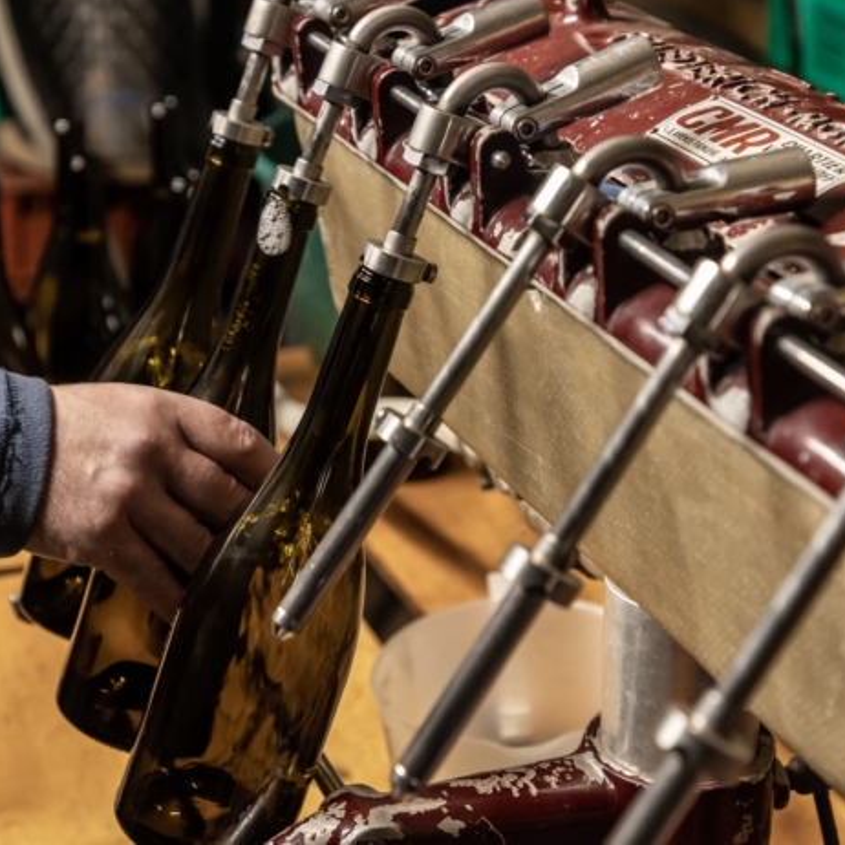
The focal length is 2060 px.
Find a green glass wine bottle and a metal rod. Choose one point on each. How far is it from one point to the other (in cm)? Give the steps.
Green glass wine bottle: at (225, 635), depth ≈ 113.4 cm
Metal rod: at (538, 588), depth ≈ 78.0 cm
Offset in the image plane ≈ 15.4 cm
Depth offset = 113.4 - 78.0 = 35.4 cm
Straight-line distance = √(offset in the image plane² + depth offset²) = √(15.4² + 35.4²) = 38.6 cm
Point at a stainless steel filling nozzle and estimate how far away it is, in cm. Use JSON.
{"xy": [606, 472], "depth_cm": 77.4}
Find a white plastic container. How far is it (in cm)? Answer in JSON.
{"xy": [514, 701], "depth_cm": 134.6}
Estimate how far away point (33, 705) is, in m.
1.40
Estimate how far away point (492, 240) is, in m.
0.97
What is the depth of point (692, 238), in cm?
87.9
